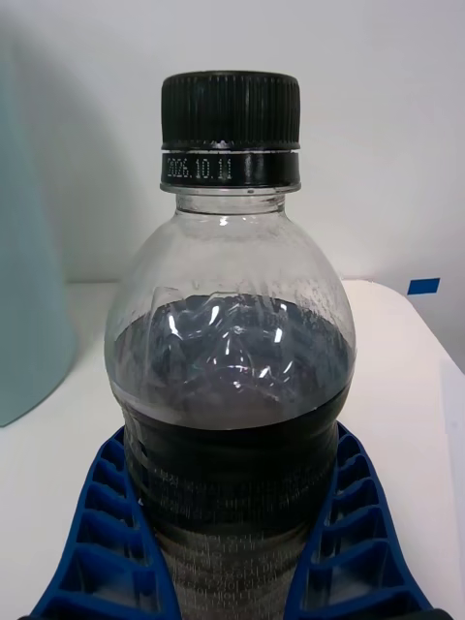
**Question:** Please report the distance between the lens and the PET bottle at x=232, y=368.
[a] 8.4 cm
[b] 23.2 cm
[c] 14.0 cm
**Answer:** a

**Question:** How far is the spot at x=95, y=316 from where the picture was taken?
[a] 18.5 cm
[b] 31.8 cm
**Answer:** b

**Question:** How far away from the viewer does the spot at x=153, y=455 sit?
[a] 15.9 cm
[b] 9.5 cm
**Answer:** b

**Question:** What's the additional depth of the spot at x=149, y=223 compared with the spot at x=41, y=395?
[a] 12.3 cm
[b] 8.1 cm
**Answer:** b

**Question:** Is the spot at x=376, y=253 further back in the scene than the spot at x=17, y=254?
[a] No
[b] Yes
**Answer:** b

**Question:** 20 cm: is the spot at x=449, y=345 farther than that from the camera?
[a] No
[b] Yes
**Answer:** b

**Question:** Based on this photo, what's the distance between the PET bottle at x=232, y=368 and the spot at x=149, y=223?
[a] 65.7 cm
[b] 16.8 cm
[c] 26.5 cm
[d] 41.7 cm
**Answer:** c

